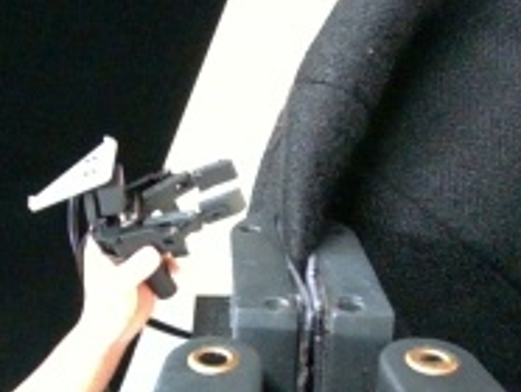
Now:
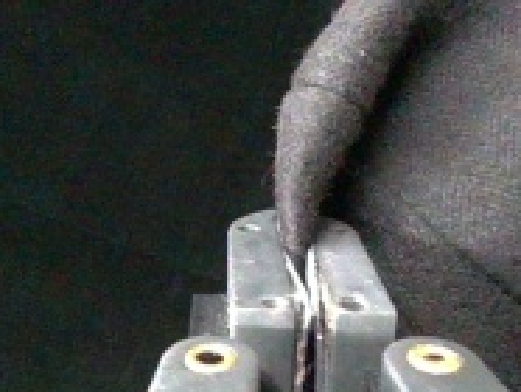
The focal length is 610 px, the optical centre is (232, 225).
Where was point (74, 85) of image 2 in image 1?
[19, 16]
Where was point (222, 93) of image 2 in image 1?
[160, 25]
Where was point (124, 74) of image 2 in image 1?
[66, 5]
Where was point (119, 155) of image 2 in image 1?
[65, 83]
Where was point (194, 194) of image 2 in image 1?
[139, 121]
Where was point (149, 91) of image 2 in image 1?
[91, 22]
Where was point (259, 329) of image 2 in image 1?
moved
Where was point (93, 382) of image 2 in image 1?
[53, 300]
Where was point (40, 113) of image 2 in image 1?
out of view
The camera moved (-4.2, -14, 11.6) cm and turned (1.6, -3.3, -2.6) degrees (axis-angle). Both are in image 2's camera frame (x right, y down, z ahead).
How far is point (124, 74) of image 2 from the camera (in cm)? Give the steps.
In image 1: (66, 5)
Lens distortion: small
Corrected for the turn = (66, 5) rotated by (-1.6, 3.3, 2.6) degrees = (114, 21)
Disparity in y = 21 − 74 = -53 px
Pixels from centre = 21 − 225 = -204 px
Depth = (focal length × move down − pixels from centre × move ahead) / disparity = (610 × (-14) − (-204) × 11.6) / (-53) = (-8540 − (-2366.4)) / (-53) = -6173.6 / (-53) = 116.5 cm
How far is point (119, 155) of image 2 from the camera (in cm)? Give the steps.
In image 1: (65, 83)
Lens distortion: small
Corrected for the turn = (65, 83) rotated by (-1.6, 3.3, 2.6) degrees = (109, 96)
Disparity in y = 96 − 155 = -59 px
Pixels from centre = 96 − 225 = -129 px
Depth = (focal length × move down − pixels from centre × move ahead) / disparity = (610 × (-14) − (-129) × 11.6) / (-59) = (-8540 − (-1496.4)) / (-59) = -7043.6 / (-59) = 119.4 cm
